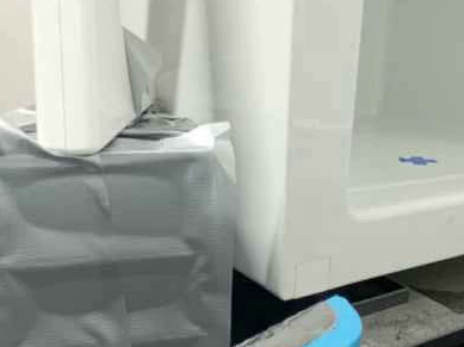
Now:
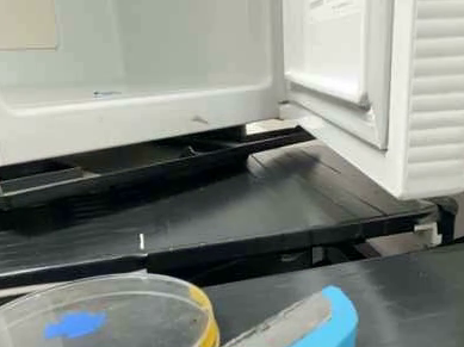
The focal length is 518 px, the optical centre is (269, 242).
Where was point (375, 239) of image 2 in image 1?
out of view
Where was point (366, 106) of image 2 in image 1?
out of view
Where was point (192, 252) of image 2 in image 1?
out of view
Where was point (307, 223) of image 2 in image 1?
out of view
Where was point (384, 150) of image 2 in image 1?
out of view
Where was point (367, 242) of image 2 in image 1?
out of view
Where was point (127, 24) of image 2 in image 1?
[397, 54]
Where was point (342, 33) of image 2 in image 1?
out of view
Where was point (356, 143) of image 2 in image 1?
out of view
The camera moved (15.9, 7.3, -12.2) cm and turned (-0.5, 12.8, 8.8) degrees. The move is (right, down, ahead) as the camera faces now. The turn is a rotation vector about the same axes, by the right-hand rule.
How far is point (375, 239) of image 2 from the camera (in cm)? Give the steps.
In image 1: out of view, so can't triangulate
Depth by eye ≈ 33.7 cm
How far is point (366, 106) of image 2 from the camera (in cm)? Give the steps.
In image 1: out of view, so can't triangulate
Depth by eye ≈ 26.6 cm
